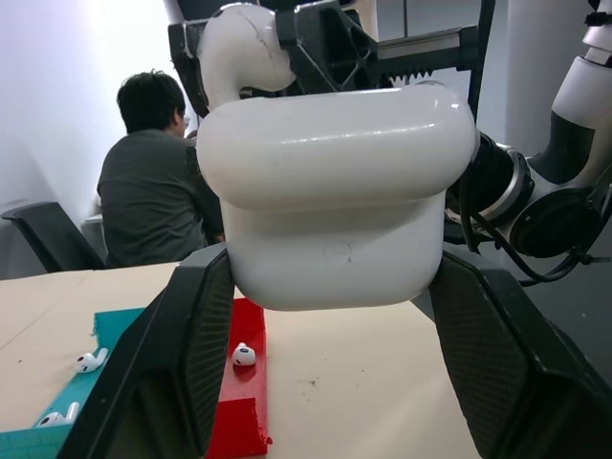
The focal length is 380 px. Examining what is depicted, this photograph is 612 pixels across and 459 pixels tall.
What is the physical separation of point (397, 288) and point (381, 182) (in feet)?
0.09

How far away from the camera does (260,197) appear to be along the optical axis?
74 mm

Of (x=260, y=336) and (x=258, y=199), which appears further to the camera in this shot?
(x=260, y=336)

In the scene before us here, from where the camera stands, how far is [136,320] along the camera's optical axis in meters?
0.07

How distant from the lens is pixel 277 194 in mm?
72

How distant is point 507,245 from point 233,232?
26.5cm

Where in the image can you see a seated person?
(153, 182)

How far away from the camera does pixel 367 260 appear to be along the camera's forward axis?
0.08m

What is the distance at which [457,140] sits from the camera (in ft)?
0.23

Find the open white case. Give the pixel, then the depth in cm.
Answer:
(335,192), 7.2 cm

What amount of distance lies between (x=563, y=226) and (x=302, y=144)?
28.0 cm

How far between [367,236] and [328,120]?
26 millimetres

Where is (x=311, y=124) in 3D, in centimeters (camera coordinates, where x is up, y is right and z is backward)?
(2.0, 0.2, -7.0)

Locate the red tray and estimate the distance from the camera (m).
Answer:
[239, 401], 0.199 m

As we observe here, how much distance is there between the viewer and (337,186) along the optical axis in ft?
0.23

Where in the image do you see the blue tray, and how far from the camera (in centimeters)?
[106, 331], 33.3 centimeters

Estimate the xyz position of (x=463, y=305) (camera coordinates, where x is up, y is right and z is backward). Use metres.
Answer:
(-0.015, 0.033, -0.076)

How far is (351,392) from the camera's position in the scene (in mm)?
264

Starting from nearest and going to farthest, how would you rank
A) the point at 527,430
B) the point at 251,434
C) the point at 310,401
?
the point at 527,430 → the point at 251,434 → the point at 310,401

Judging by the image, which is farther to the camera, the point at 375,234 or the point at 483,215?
the point at 483,215

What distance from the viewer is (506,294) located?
6.7 centimetres
